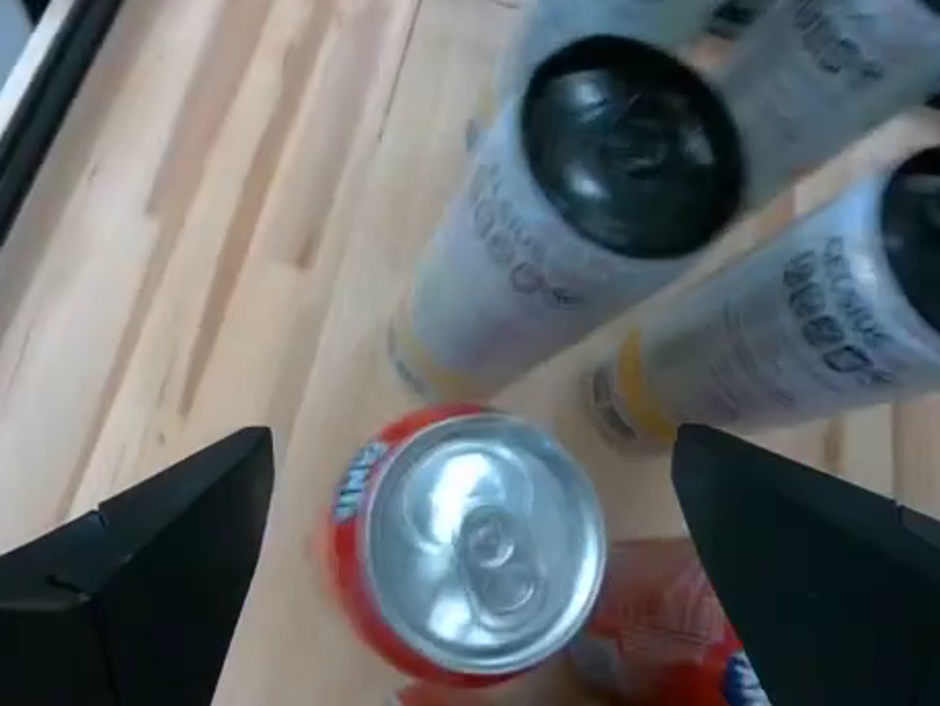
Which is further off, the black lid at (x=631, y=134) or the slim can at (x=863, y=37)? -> It would be the slim can.
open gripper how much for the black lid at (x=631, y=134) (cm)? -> Best guess: 5.2 cm.
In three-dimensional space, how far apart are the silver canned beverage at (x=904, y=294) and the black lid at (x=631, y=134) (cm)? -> approx 7.1 cm
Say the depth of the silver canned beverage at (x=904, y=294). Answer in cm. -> 14.6 cm from the camera.
